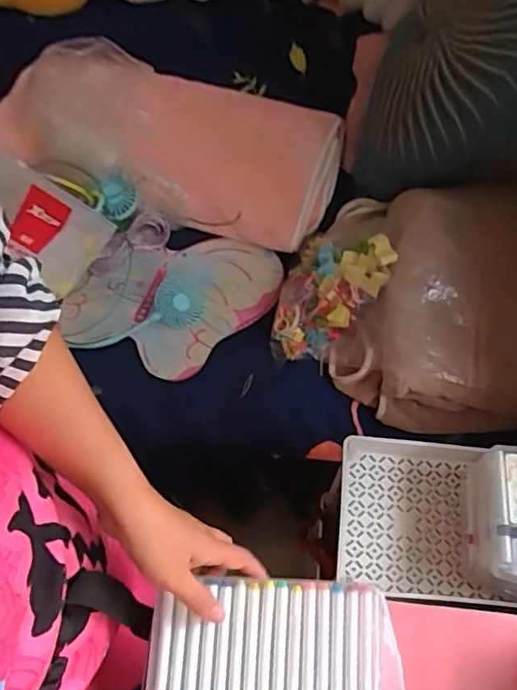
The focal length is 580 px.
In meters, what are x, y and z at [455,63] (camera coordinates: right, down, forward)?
(0.278, -0.383, 0.853)

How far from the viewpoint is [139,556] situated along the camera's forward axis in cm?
42.1

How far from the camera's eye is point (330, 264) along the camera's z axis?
896mm

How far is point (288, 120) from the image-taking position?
1.064m

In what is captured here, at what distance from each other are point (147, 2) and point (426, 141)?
69.3 centimetres

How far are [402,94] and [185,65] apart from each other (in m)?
0.522

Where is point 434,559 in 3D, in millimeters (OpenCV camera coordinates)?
(224, 271, 691)

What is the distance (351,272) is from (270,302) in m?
0.148

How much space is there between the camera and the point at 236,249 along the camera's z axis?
3.290ft

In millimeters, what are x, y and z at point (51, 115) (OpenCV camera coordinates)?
(-312, -341, 972)

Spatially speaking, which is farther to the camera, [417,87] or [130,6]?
[130,6]

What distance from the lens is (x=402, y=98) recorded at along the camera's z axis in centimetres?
94.8

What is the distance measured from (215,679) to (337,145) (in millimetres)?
886

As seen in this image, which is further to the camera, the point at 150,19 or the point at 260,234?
the point at 150,19

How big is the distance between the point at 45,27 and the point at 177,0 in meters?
0.274

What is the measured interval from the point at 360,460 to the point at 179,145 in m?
0.585

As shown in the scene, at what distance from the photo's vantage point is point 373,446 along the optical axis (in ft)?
2.461

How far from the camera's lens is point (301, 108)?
107.1 cm

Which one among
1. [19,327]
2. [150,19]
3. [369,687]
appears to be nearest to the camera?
[19,327]

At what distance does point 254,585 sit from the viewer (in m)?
0.468

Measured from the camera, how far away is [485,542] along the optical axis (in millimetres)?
604

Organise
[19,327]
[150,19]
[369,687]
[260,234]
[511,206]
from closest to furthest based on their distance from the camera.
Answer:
[19,327]
[369,687]
[511,206]
[260,234]
[150,19]

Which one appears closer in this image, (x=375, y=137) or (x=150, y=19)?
(x=375, y=137)
